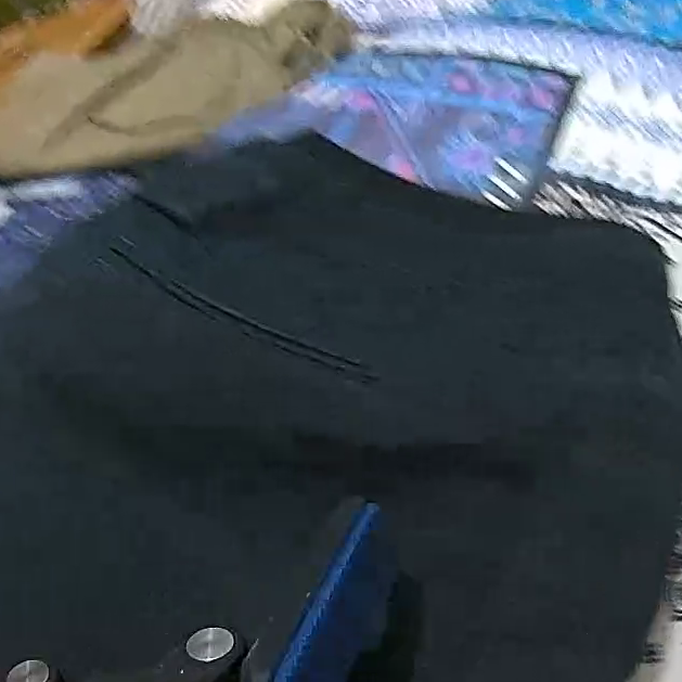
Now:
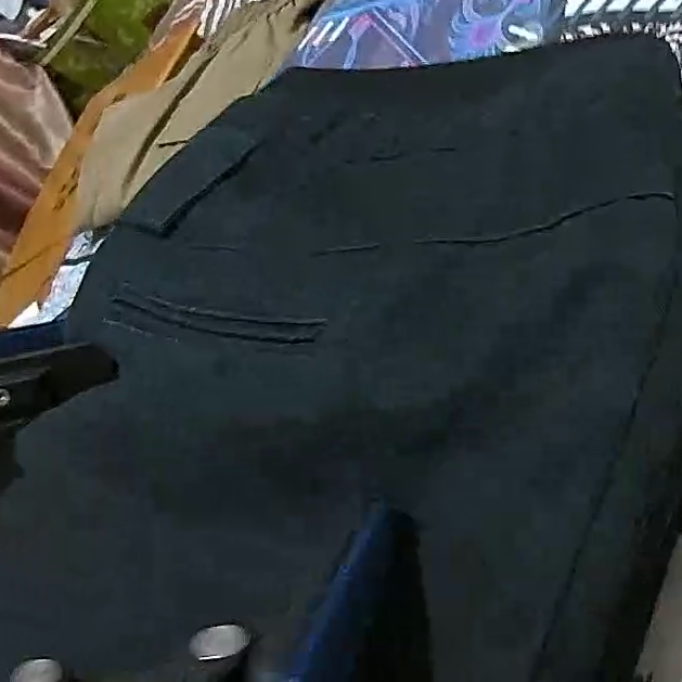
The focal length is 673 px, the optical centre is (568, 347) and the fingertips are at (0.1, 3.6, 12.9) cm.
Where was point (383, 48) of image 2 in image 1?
[376, 132]
